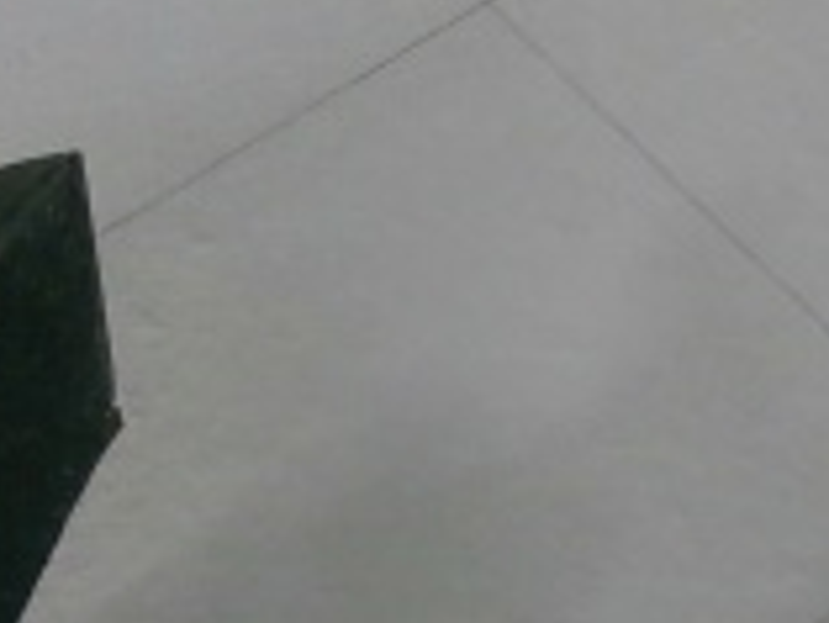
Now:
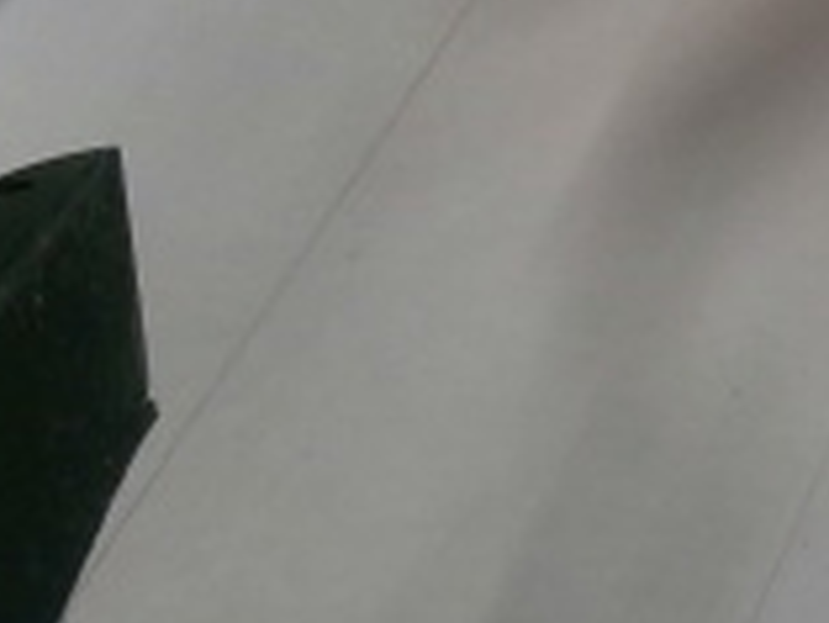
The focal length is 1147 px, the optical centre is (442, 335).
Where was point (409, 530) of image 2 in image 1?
out of view
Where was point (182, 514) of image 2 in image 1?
out of view
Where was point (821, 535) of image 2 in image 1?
out of view
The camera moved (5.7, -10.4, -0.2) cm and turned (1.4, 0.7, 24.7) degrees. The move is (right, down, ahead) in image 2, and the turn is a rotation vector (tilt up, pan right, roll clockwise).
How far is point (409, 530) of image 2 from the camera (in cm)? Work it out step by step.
In image 1: out of view, so can't triangulate
Depth by eye ≈ 16.8 cm
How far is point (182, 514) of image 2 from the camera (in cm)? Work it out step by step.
In image 1: out of view, so can't triangulate
Depth by eye ≈ 17.5 cm
